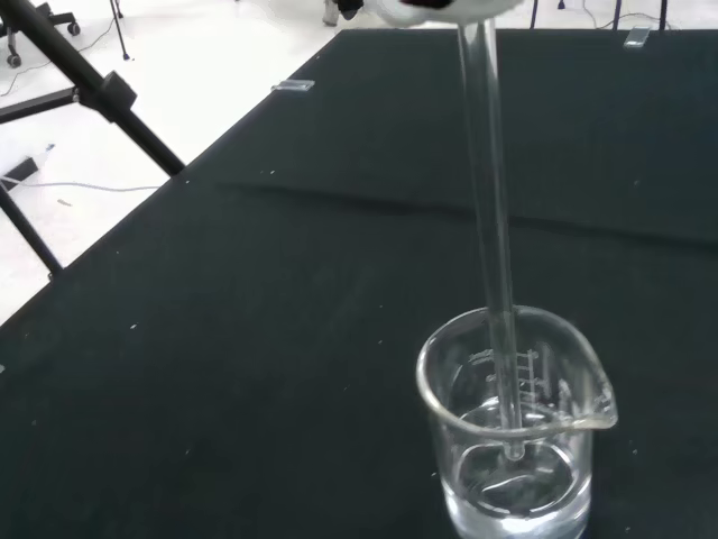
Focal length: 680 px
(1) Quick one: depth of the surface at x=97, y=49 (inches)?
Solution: Close to 133.8 in.
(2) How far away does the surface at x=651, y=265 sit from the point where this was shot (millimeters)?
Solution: Roughly 437 mm from the viewpoint.
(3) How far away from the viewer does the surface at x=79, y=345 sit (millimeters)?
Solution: Estimated at 477 mm.
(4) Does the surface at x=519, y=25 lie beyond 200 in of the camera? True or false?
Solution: false
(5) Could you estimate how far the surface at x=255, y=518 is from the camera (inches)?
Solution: Depth: 13.7 in.
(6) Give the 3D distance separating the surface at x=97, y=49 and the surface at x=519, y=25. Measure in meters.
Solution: About 2.070 m apart.
